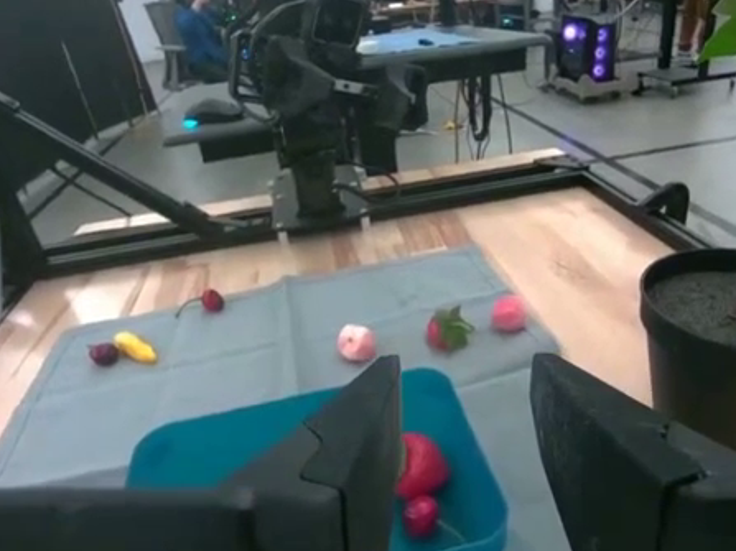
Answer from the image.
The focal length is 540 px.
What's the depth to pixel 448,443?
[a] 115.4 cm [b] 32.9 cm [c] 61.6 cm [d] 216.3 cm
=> b
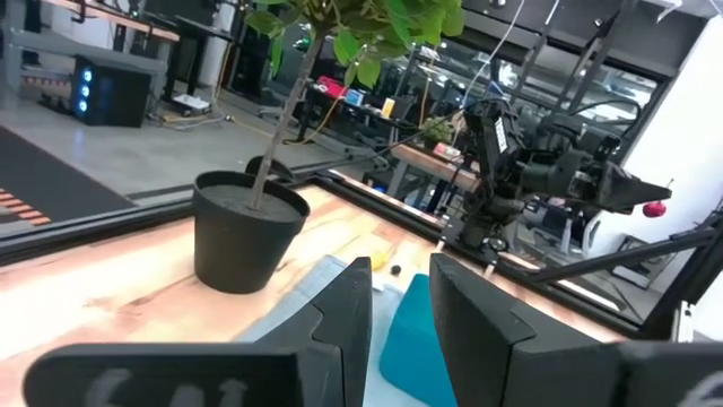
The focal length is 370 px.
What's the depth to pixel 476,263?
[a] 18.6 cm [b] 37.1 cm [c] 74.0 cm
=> c
